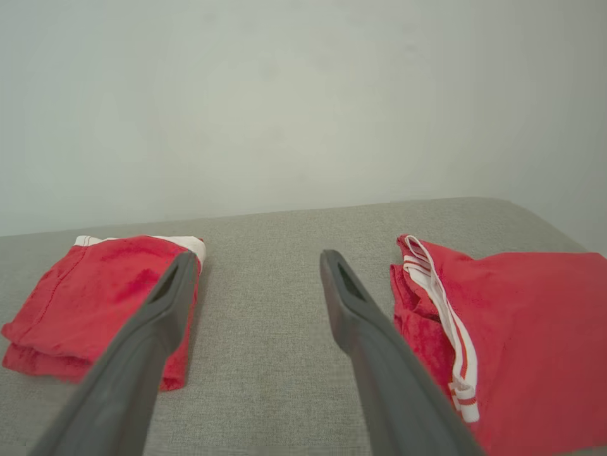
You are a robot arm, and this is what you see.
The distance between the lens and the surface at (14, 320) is 23.2 cm.
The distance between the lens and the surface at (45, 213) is 64.2 cm.
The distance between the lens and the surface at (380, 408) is 6.4 cm.
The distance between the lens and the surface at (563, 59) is 54.4 cm.
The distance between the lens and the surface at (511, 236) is 39.7 cm.
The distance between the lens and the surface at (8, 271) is 36.9 cm.
